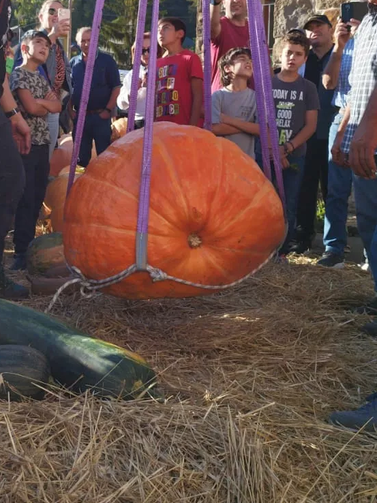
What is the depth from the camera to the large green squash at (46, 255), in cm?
408.2
